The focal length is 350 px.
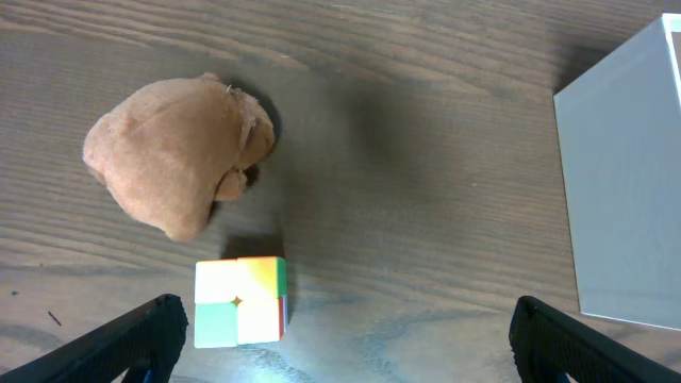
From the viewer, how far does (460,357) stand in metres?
0.252

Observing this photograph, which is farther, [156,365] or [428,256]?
[428,256]

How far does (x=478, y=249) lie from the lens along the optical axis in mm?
270

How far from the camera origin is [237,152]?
222 millimetres

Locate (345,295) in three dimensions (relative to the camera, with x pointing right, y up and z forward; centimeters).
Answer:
(0.1, -7.6, 25.7)

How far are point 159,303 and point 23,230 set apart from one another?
24.9cm

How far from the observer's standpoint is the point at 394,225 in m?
0.271

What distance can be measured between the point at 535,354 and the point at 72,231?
0.303 meters

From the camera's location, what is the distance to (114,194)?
0.203 metres

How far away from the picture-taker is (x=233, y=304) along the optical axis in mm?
202

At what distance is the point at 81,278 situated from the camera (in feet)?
0.815

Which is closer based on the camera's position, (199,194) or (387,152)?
(199,194)

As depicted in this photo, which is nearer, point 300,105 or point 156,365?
point 156,365

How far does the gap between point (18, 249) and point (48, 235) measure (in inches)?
0.84

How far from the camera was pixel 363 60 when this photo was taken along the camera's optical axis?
11.84 inches

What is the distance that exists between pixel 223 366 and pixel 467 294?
0.185 meters

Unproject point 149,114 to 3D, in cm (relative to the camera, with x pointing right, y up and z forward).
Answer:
(-10.7, 4.3, 19.0)
